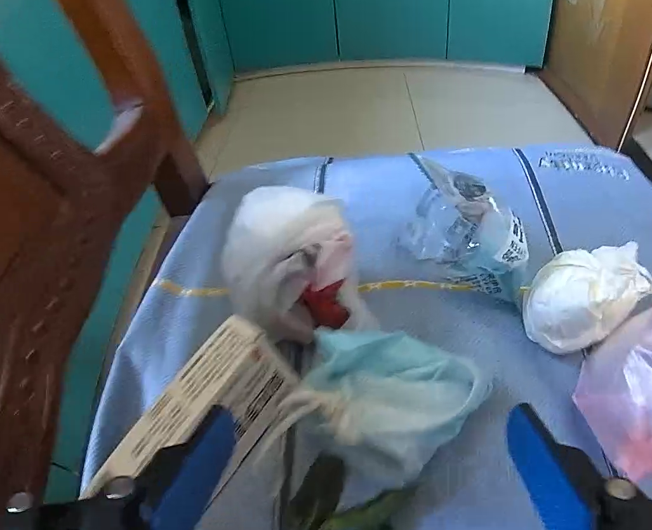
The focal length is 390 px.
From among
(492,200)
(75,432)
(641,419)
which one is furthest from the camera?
(75,432)

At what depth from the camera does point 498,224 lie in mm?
167

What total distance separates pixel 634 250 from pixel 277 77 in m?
1.515

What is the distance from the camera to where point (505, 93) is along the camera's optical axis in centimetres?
122.1

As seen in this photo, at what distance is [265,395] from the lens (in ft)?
0.567

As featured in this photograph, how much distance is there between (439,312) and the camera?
20.2cm

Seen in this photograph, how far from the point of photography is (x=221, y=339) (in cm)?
16.9

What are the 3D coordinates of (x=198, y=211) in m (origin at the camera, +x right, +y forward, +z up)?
(-0.097, 0.285, 0.042)

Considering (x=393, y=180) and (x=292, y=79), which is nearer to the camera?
(x=393, y=180)

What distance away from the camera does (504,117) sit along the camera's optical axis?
111.1 cm

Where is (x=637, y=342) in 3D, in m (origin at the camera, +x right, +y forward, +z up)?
(0.125, 0.118, -0.028)

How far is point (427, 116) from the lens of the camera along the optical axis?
1134 millimetres

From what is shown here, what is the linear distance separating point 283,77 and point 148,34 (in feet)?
2.340

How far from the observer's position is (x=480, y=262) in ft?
0.558

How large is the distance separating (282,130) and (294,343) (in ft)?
3.519

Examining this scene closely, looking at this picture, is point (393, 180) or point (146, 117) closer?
point (146, 117)

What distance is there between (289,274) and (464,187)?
9.2cm

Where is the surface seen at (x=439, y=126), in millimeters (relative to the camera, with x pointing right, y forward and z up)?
(331, 1094, 426)

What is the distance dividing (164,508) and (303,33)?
1.548 m

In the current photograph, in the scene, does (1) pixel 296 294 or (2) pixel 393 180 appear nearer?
(1) pixel 296 294

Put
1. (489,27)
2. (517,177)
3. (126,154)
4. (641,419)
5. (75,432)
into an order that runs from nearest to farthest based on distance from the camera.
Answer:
(641,419), (126,154), (517,177), (75,432), (489,27)

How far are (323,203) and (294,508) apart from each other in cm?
13.6

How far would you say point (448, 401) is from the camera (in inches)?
5.28
